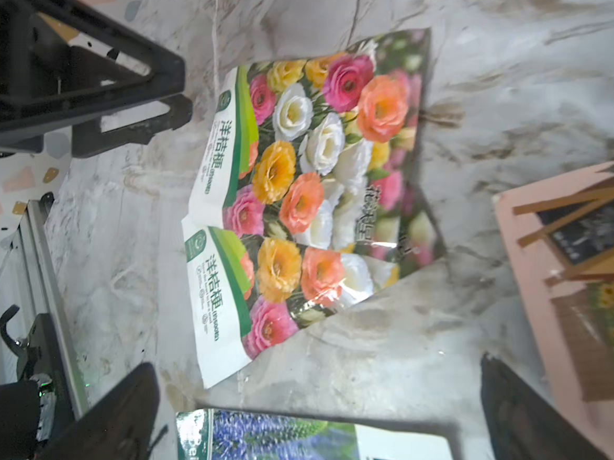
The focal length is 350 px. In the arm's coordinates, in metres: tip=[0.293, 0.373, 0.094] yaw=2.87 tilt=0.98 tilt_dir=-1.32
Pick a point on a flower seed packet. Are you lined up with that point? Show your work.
Flower seed packet: pixel (242, 453)
Where the gripper would land if lowered vertically: (425, 357)
Error right in the image ~ -0.111 m
Error up in the image ~ -0.053 m
Image right, in the arm's axes = (cos(yaw), sin(yaw)) = (cos(2.87), sin(2.87)) = (-0.963, 0.268)
Image up, in the arm's axes = (-sin(yaw), cos(yaw)) = (-0.268, -0.963)
Move = error right * image right + error up * image up = -0.111 * (-0.963, 0.268) + (-0.053) * (-0.268, -0.963) = (0.121, 0.021) m
New position = tip + move = (0.293, 0.373) + (0.121, 0.021) = (0.414, 0.394) m
Length of the move = sqrt(0.121**2 + 0.021**2) = 0.123 m
Lined up (within 0.02 m)? 0.123 >= 0.02, so no
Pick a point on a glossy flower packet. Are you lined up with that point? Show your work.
Glossy flower packet: pixel (267, 285)
Where the gripper would land if lowered vertically: (425, 357)
Error right in the image ~ -0.095 m
Error up in the image ~ 0.031 m
Image right, in the arm's axes = (cos(yaw), sin(yaw)) = (cos(2.87), sin(2.87)) = (-0.963, 0.268)
Image up, in the arm's axes = (-sin(yaw), cos(yaw)) = (-0.268, -0.963)
Move = error right * image right + error up * image up = -0.095 * (-0.963, 0.268) + 0.031 * (-0.268, -0.963) = (0.083, -0.055) m
New position = tip + move = (0.293, 0.373) + (0.083, -0.055) = (0.376, 0.318) m
Length of the move = sqrt(0.083**2 + (-0.055)**2) = 0.100 m
Lined up (within 0.02 m)? 0.100 >= 0.02, so no
